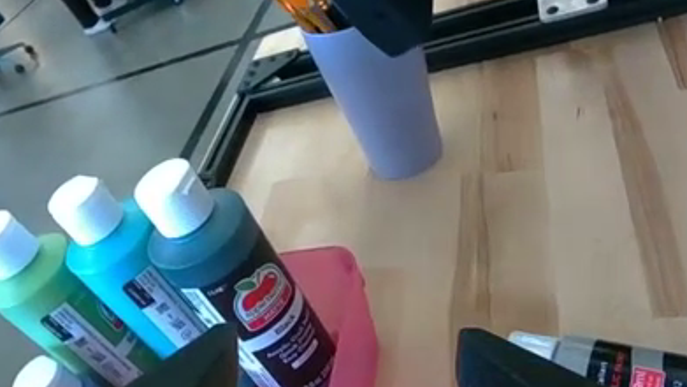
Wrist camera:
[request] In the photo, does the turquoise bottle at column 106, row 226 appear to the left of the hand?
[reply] Yes.
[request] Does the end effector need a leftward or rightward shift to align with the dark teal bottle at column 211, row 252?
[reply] Aligning the TCP with the dark teal bottle at column 211, row 252 requires a shift to the left.
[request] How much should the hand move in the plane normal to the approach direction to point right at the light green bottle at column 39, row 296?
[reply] To center the light green bottle at column 39, row 296 on the tool axis, the gripper moves 13.7 cm left and 6.2 cm down.
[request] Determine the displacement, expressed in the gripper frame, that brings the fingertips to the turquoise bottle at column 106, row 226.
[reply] The TCP reaches the turquoise bottle at column 106, row 226 after a tool-frame translation of 10.0 cm left, 2.5 cm down and 15.7 cm forward.
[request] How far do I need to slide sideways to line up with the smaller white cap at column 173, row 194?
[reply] The TCP must translate sideways to align with the smaller white cap at column 173, row 194, by 6.1 cm left.
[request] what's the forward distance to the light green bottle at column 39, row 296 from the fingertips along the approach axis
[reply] The forward offset of the light green bottle at column 39, row 296 from the gripper's fingertips along the approach axis is 15.8 cm.
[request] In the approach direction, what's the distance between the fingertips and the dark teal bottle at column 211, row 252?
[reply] Depth-wise, along the approach, the dark teal bottle at column 211, row 252 lies in front of the fingers by 13.2 cm.
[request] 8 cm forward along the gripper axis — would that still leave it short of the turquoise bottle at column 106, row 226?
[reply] Yes.
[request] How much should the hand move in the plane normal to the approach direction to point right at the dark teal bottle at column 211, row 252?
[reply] To line the gripper up with the dark teal bottle at column 211, row 252 in its own frame, it should move 4.7 cm left and 2.9 cm down.
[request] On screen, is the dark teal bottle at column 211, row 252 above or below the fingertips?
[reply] In the image, the dark teal bottle at column 211, row 252 is above the fingertips.
